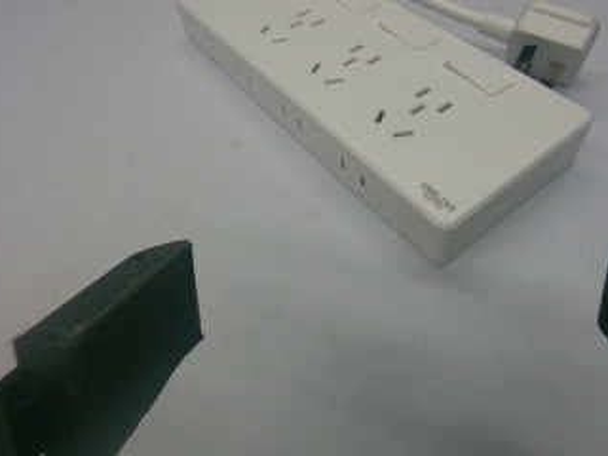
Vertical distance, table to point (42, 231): 0cm
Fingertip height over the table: 4cm
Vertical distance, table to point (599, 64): 0cm
